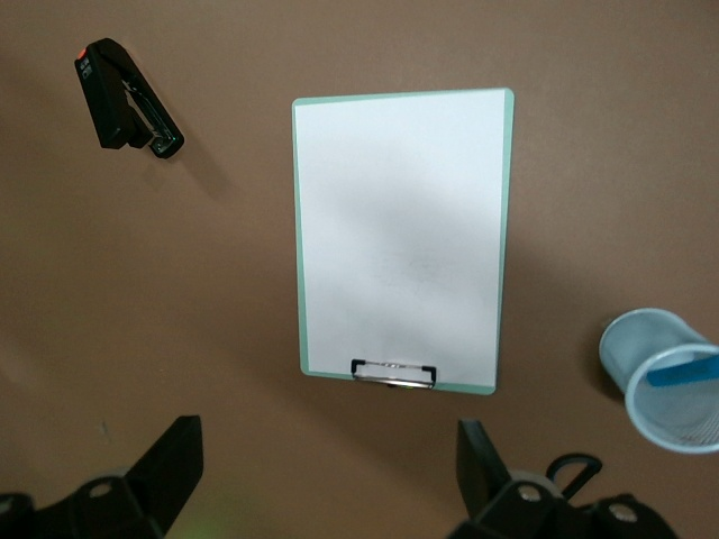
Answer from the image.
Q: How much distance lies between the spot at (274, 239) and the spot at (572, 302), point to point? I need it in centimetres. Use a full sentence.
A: As the crow flies, the spot at (274, 239) to the spot at (572, 302) is 32.1 centimeters.
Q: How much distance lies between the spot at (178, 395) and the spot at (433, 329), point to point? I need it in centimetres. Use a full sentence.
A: As the crow flies, the spot at (178, 395) to the spot at (433, 329) is 35.4 centimeters.
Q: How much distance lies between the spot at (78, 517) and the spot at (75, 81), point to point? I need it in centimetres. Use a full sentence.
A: As the crow flies, the spot at (78, 517) to the spot at (75, 81) is 58.1 centimeters.
